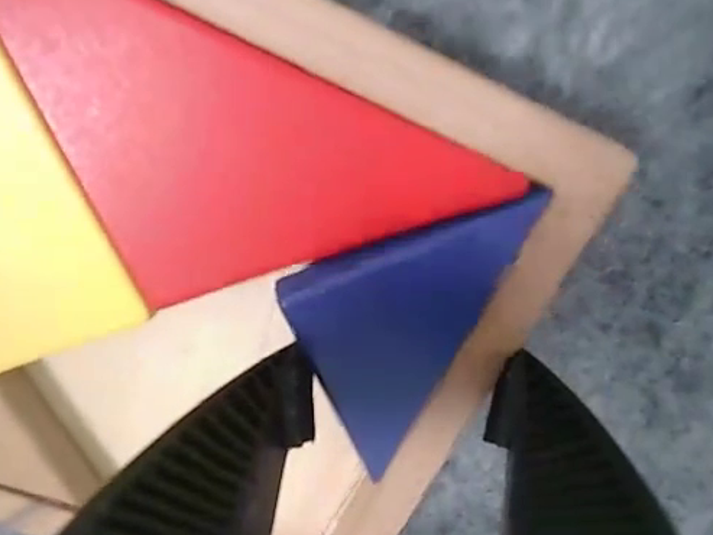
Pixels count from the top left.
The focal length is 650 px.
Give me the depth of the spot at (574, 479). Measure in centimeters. About 9.1 cm.
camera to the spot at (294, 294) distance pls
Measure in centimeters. I'd estimate 11.1 cm.
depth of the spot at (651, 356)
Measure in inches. 5.1 in from the camera.
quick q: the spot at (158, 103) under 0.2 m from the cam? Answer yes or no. yes
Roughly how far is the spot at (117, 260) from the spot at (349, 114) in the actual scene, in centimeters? My estimate is 4.9 cm.
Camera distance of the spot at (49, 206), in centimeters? I'd estimate 11.2 cm.
